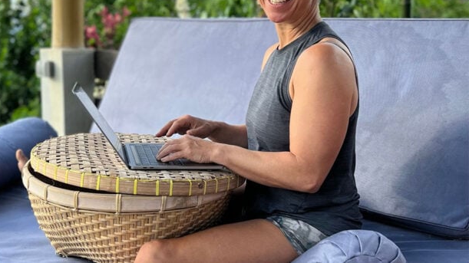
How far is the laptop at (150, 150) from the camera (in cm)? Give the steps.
Opposite edges: (73, 83), (224, 169)
Physical size ≈ 42.6 cm
Apparent size = √((224 − 73)² + (169 − 83)²) = 174 px
Focal length ≈ 620 px
Depth = focal length × physical size / apparent size = 620 × 42.6 / 174 = 151.8 cm
